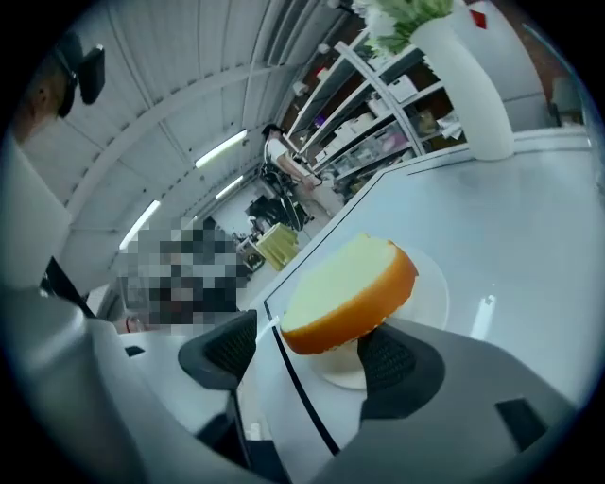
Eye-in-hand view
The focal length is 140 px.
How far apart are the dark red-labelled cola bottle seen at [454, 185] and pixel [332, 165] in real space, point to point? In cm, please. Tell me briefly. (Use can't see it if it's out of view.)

can't see it

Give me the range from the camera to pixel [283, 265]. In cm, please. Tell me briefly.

Looking through the camera, pixel [283, 265] is about 223 cm away.

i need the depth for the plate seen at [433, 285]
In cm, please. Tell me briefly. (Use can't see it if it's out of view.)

Looking through the camera, the plate seen at [433, 285] is about 10 cm away.

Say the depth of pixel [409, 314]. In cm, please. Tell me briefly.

From the lens, pixel [409, 314] is about 10 cm away.

